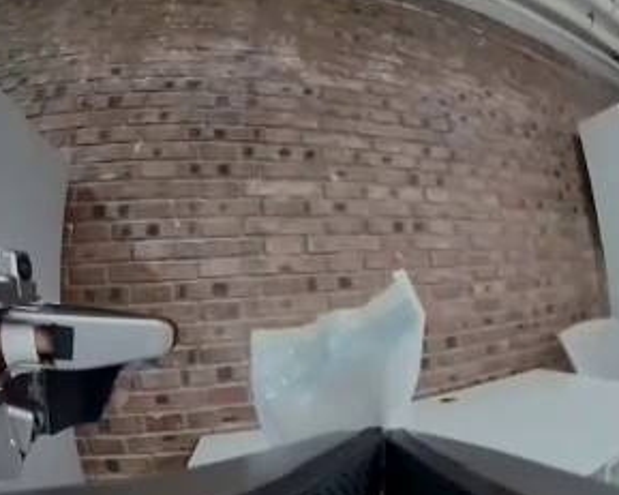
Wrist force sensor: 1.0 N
What's the distance from my viewpoint to pixel 232,58?
Roughly 106.2cm from the viewpoint.

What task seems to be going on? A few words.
Handling a translucent, bag-like item

what is distance between pixel 352,367 and the crumpled plastic bag @ 337,348
Somewhere around 0.9cm.

Which of the crumpled plastic bag @ 337,348 and pixel 540,446 is at the greater distance from the camera?
Pixel 540,446 is the more distant one.

what is distance of pixel 187,288 to the camera
91.2cm.

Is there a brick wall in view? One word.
Yes

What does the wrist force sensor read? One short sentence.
The wrist force sensor reads 1.0 N.

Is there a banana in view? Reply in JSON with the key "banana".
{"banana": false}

